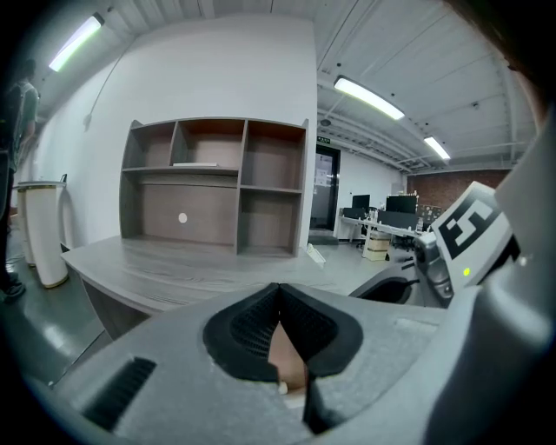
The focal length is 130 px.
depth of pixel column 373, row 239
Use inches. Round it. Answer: Maybe 88 inches.
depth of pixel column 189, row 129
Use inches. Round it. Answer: Maybe 18 inches.
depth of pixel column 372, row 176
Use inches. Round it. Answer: Maybe 136 inches.
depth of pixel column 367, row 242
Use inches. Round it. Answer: Maybe 94 inches.
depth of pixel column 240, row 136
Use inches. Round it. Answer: Maybe 22 inches.
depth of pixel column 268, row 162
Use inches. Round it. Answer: Maybe 23 inches.
